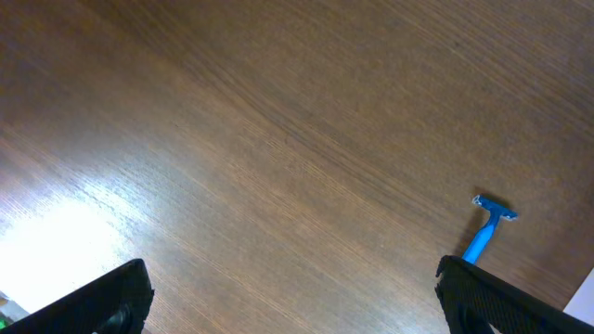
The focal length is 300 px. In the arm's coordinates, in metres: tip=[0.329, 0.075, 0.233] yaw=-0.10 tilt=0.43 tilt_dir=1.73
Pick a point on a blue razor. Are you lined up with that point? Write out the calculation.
Blue razor: pixel (499, 211)
Spot straight below the gripper: (322, 189)
Error right in the picture ≈ 0.183 m
Error up in the picture ≈ -0.018 m
Picture right, in the arm's axes = (cos(yaw), sin(yaw)) = (cos(-0.10), sin(-0.10)) = (0.995, -0.100)
Picture up, in the arm's axes = (-sin(yaw), cos(yaw)) = (0.100, 0.995)
Move = error right * picture right + error up * picture up = 0.183 * (0.995, -0.100) + (-0.018) * (0.100, 0.995) = (0.180, -0.036) m
Target = tip + move = (0.329, 0.075) + (0.180, -0.036) = (0.509, 0.039) m
Length of the move = sqrt(0.180^2 + (-0.036)^2) = 0.184 m
Lined up (within 0.02 m)? 0.184 >= 0.02, so no
